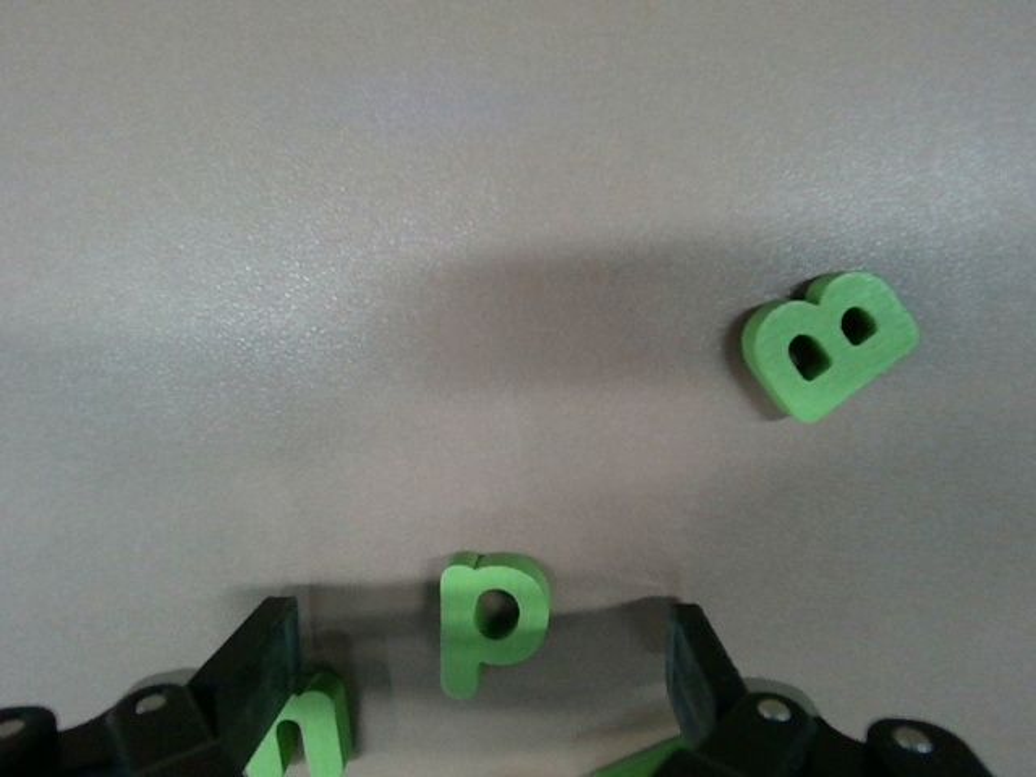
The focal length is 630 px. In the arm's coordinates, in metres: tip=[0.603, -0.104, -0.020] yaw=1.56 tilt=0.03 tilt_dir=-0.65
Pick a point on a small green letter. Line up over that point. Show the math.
Small green letter: at (479, 638)
Going straight down, the gripper lands at: (483, 632)
Offset right in the image ≈ 0.001 m
Offset up in the image ≈ 0.010 m
Image right, in the arm's axes = (cos(yaw), sin(yaw)) = (cos(1.56), sin(1.56)) = (0.011, 1.000)
Image up, in the arm's axes = (-sin(yaw), cos(yaw)) = (-1.000, 0.011)
Move = offset right * image right + offset up * image up = 0.001 * (0.011, 1.000) + 0.010 * (-1.000, 0.011) = (-0.010, 0.001) m
New position = tip + move = (0.603, -0.104) + (-0.010, 0.001) = (0.593, -0.103) m
Distance to move = sqrt((-0.010)^2 + 0.001^2) = 0.010 m
Lined up before the move (within 0.02 m)? 0.010 < 0.02, so yes
